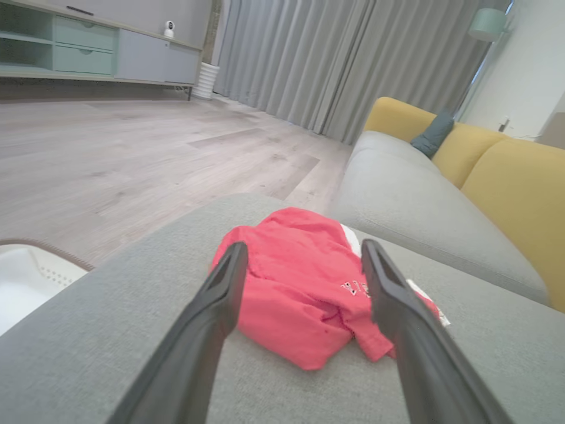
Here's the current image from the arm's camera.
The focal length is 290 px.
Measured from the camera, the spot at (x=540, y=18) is 2.1 metres away.
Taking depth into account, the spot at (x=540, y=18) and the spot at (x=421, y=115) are 1.1 metres apart.
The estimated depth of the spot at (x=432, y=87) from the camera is 3.3 metres.
